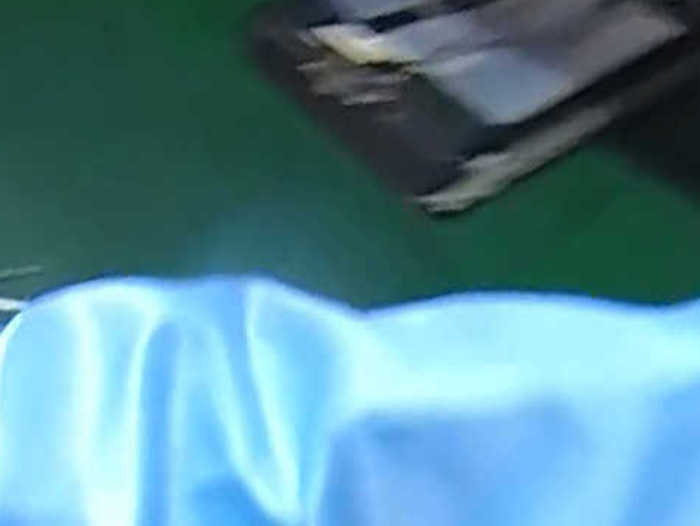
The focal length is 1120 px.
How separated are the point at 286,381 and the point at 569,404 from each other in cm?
5.7

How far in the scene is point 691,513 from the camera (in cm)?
21.6

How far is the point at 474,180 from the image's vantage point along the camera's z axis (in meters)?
0.500

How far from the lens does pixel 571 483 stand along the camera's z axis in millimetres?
214

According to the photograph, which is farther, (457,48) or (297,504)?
(457,48)

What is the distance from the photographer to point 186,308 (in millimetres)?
233

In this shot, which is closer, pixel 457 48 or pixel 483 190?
pixel 483 190

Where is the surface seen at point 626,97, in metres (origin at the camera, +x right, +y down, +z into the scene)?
(0.132, -0.079, 0.539)

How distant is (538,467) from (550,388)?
0.015m

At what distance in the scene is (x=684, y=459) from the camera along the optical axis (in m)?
0.214

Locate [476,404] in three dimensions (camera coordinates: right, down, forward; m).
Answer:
(0.024, 0.027, 0.211)

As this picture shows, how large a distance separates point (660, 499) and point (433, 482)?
4.4 cm

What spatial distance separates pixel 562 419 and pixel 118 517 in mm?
85

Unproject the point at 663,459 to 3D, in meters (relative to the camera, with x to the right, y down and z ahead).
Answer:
(0.060, 0.038, 0.214)

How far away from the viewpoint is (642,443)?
21.3 cm

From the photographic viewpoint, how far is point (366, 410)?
0.693 ft

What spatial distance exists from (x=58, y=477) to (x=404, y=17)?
408 millimetres

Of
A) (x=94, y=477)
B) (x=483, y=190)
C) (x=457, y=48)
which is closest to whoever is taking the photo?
(x=94, y=477)

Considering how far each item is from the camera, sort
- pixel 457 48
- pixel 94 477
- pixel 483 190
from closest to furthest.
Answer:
pixel 94 477
pixel 483 190
pixel 457 48

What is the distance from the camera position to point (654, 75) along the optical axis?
550 mm

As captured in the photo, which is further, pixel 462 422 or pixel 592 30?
pixel 592 30

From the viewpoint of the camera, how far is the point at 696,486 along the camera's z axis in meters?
0.215

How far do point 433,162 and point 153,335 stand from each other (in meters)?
0.279
